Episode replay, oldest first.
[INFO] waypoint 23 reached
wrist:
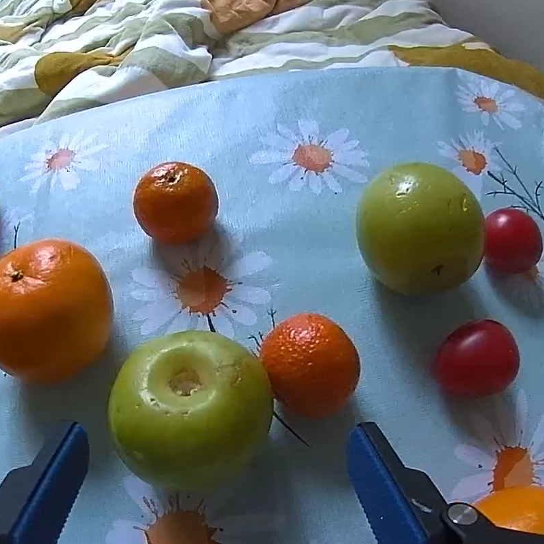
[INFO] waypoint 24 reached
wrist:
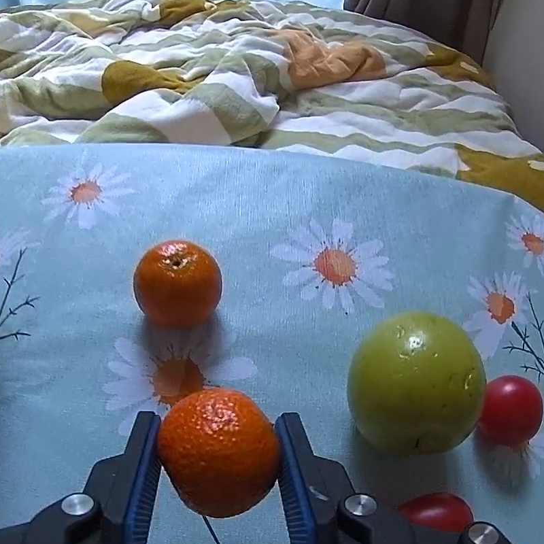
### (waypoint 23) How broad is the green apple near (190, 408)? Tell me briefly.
roughly 48 millimetres

